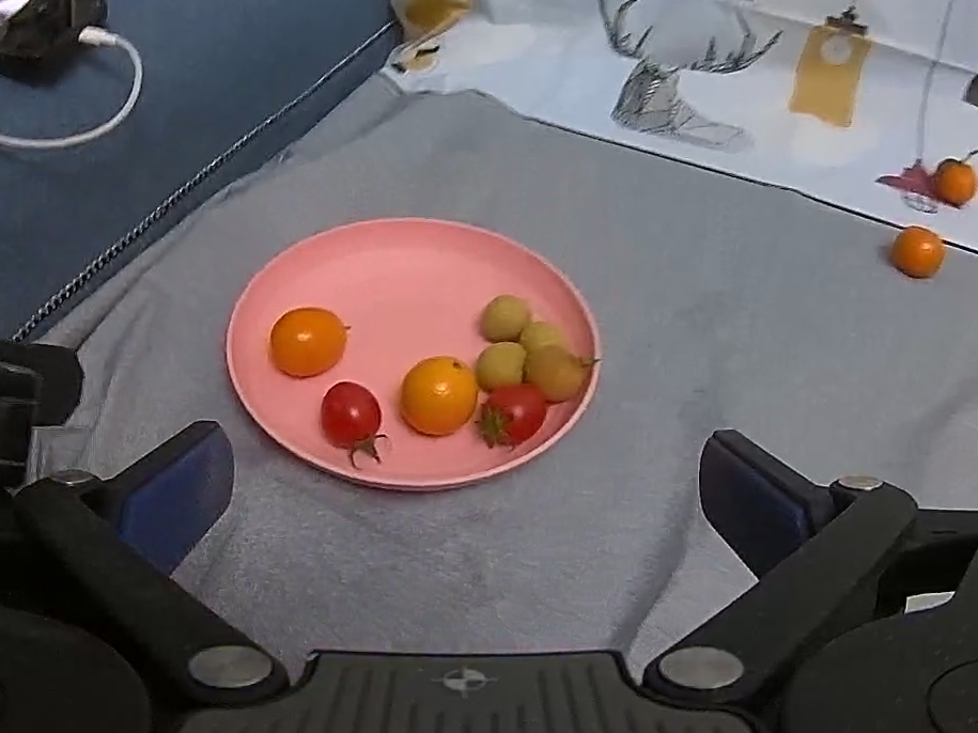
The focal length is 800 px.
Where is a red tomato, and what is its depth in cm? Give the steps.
Position in the image: (514, 411)
Endpoints: (479, 429), (545, 399)
Span in the image = sqrt((545 - 479)^2 + (429 - 399)^2) = 72 px
True span ≈ 3.6 cm
Depth = focal length * true span / span in the image = 800 * 3.6 / 72 = 40.0 cm
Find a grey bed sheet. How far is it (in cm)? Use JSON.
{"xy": [757, 310], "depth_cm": 48.7}
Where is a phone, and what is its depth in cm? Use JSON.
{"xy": [3, 31], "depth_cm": 38.1}
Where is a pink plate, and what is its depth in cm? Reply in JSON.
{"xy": [413, 286], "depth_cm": 47.8}
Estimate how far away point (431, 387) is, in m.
0.39
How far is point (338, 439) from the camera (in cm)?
37.9
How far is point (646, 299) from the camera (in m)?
0.49
